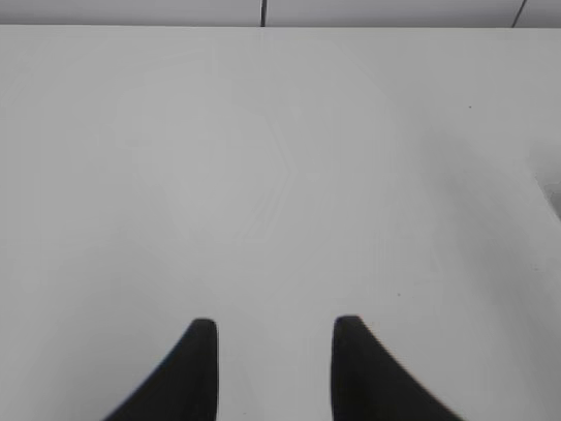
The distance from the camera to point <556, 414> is 0.36 metres.
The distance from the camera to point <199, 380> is 0.09 metres.
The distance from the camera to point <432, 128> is 0.56 metres.
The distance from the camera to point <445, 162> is 0.52 metres.
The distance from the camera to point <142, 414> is 0.08 metres.
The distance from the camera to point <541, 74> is 0.65 metres.
